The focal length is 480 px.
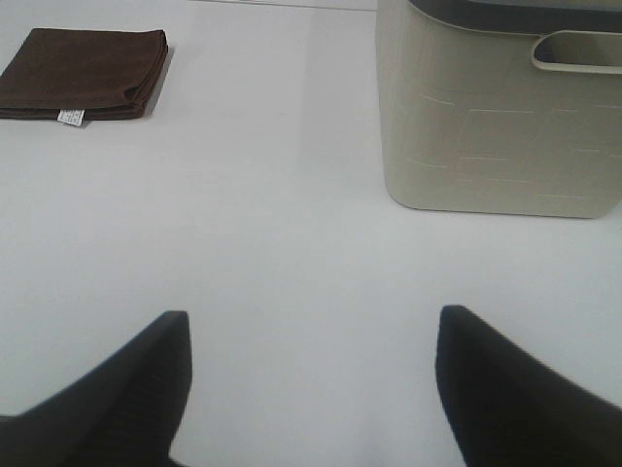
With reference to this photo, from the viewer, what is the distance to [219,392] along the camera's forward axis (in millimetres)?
351

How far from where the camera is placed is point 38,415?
0.074 metres

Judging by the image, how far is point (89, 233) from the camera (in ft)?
1.416

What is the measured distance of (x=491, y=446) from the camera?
9.2 centimetres

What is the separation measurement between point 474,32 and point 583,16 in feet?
0.200

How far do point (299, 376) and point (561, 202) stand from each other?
278mm

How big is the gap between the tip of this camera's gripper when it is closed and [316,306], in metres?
0.280

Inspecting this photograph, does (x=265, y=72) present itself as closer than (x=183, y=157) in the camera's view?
No

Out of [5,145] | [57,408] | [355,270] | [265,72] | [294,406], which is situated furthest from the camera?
[265,72]

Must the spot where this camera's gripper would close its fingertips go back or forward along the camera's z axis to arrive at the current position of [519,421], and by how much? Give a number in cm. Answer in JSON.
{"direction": "back", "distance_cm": 3.9}

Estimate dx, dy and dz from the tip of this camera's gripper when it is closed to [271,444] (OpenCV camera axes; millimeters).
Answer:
(-27, 122, 211)

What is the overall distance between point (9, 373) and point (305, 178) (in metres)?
0.292

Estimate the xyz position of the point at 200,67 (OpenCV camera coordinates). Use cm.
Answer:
(-13.4, -18.1, 59.3)

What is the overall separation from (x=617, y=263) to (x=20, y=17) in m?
0.746

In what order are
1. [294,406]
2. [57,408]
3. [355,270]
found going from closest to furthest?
1. [57,408]
2. [294,406]
3. [355,270]

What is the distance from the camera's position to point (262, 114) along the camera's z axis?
0.545 metres

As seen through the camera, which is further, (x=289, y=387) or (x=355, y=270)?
(x=355, y=270)

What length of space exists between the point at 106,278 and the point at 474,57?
32.8 centimetres

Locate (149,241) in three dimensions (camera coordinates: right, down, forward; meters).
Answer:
(-0.143, 0.022, 0.430)

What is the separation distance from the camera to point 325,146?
51.8cm

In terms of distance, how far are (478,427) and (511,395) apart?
0.018m

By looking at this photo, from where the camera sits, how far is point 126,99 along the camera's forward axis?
51.3 centimetres

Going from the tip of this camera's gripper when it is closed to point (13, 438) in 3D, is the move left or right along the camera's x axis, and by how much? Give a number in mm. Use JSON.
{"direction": "left", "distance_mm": 41}

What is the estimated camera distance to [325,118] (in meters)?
0.546

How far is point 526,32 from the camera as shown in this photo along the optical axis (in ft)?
0.979

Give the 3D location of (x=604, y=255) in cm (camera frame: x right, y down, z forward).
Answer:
(26.4, 3.5, 44.2)

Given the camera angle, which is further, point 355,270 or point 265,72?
point 265,72
